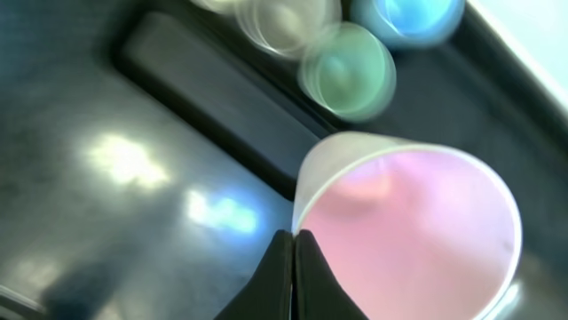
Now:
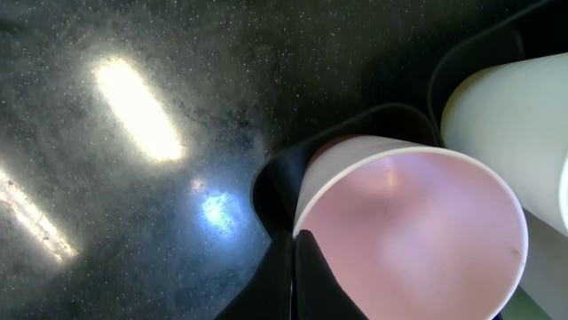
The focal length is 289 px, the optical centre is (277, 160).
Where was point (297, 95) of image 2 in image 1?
[117, 21]
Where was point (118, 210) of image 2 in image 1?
[55, 120]
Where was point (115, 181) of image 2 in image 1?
[46, 105]
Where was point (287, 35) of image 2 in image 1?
out of view
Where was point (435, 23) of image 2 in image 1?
out of view
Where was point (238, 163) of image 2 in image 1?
[105, 70]
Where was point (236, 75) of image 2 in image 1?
[79, 23]
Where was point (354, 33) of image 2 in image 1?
out of view
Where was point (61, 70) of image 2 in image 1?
out of view
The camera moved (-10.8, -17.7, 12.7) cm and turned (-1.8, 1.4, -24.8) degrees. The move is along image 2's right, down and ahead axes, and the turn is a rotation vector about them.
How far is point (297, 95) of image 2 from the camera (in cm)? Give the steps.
Match in image 1: (117, 21)
Lens distortion: small
Without the rotation = (117, 21) rotated by (1.8, -1.4, 24.8) degrees = (182, -50)
Disparity in y = -50 - 95 = -145 px
Pixels from centre = -50 - 160 = -210 px
Depth = (focal length · move down - pixels from centre · move ahead) / disparity = (289 · (-17.7) - (-210) · 12.7) / (-145) = (-5115.3 - (-2667)) / (-145) = -2448.3 / (-145) = 16.9 cm
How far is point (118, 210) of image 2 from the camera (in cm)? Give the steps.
Match in image 1: (55, 120)
Lens distortion: small
Without the rotation = (55, 120) rotated by (1.8, -1.4, 24.8) degrees = (82, 16)
Disparity in y = 16 - 210 = -194 px
Pixels from centre = 16 - 160 = -144 px
Depth = (focal length · move down - pixels from centre · move ahead) / disparity = (289 · (-17.7) - (-144) · 12.7) / (-194) = (-5115.3 - (-1828.8)) / (-194) = -3286.5 / (-194) = 16.9 cm
